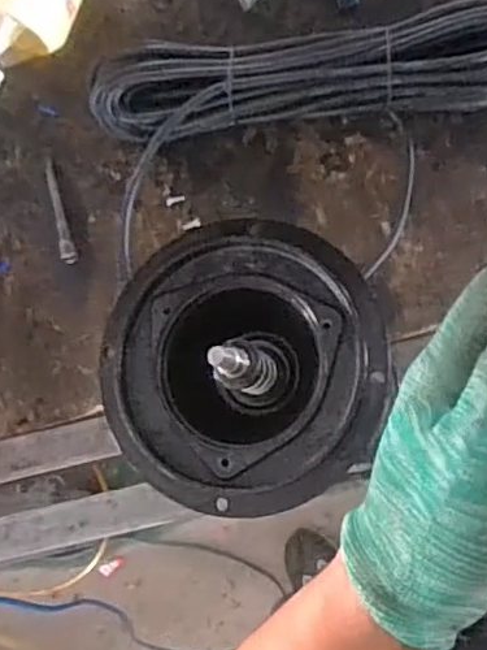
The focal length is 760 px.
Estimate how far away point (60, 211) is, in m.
0.66
